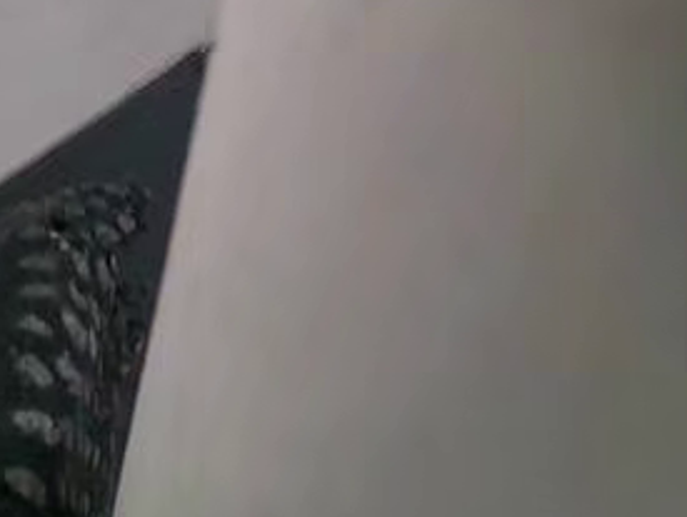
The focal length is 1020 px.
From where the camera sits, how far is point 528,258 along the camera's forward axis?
5.1 cm

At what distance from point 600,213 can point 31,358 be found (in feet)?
0.132

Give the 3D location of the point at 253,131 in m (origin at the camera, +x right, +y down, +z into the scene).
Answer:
(-0.005, -0.007, 0.053)

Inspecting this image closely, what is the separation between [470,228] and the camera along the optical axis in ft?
0.165

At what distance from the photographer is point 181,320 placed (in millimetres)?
60

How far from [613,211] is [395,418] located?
0.054ft

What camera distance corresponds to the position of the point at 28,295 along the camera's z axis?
0.243 ft

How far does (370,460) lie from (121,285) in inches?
1.28

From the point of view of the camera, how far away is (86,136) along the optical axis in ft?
1.454

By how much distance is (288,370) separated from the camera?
0.187ft

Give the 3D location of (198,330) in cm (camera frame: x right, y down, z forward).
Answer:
(-0.8, 0.4, 5.9)

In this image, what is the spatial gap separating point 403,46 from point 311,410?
0.85 inches

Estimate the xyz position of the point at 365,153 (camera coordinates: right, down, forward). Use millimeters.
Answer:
(1, -5, 50)

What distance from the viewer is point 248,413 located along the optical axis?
5.9 centimetres

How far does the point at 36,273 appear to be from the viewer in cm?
7.7

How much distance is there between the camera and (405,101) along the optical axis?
0.048 meters

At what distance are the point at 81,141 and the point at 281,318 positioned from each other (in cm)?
40.4

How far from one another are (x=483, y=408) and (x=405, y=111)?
1.7 centimetres
